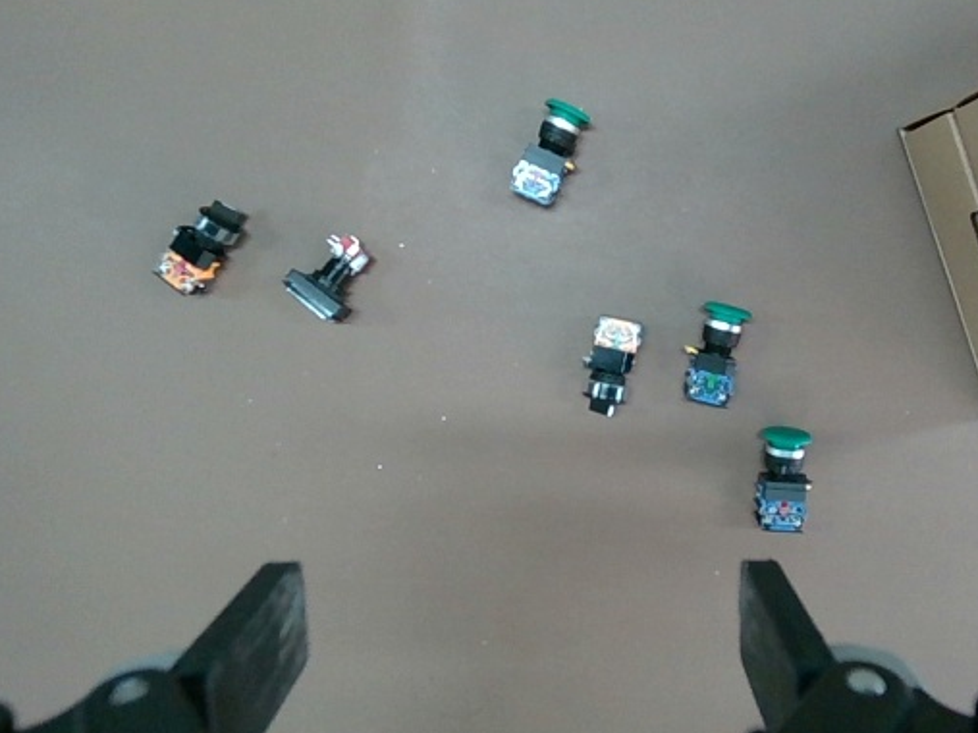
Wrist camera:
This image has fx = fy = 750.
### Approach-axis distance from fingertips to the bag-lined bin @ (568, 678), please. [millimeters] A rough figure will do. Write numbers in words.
Bag-lined bin not found

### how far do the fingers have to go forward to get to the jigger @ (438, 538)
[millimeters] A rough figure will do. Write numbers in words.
Not found

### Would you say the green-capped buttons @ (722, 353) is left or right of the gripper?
Right

